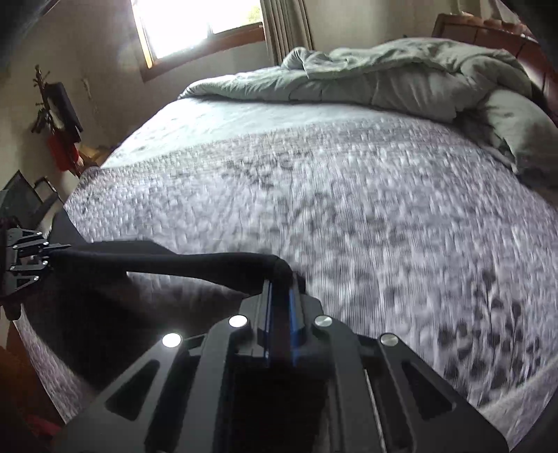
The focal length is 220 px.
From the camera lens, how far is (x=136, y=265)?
6.23 inches

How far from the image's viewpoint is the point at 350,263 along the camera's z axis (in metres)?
0.213

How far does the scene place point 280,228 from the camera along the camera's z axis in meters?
0.266

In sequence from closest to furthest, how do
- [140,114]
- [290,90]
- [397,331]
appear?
[397,331] < [290,90] < [140,114]

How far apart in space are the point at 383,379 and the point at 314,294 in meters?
0.148

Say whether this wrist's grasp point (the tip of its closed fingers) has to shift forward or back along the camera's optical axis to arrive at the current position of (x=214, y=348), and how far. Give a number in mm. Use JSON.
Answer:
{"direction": "back", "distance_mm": 68}

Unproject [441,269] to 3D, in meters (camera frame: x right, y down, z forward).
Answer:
(0.172, 0.042, 0.179)

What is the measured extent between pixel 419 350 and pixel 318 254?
0.146 metres

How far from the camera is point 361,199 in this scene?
0.898 ft

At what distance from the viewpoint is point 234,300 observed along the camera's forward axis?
0.201 metres

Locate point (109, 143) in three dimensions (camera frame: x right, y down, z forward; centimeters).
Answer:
(-227.9, -115.0, 201.3)

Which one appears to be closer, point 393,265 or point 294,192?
point 393,265

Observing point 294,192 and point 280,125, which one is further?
point 280,125

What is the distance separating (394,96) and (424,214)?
0.445 m

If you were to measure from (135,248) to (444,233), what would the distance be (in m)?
0.341

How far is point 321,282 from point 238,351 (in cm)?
15.1

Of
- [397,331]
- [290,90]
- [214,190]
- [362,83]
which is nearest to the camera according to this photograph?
[397,331]

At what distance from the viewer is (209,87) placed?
1.027 meters

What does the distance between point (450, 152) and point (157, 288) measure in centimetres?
56.1

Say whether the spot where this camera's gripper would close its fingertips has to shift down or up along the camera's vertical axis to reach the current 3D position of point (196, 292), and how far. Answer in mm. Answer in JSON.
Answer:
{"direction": "down", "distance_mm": 32}

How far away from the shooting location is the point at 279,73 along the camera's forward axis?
804 mm

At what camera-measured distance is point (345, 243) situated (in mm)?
232

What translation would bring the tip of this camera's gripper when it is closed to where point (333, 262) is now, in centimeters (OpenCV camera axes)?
(5.5, -0.2, 8.9)

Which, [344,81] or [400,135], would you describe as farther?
[344,81]

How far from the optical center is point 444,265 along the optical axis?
180mm

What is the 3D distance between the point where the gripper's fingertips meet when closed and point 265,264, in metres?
0.035

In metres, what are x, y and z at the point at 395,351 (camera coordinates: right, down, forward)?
(0.039, 0.041, 0.057)
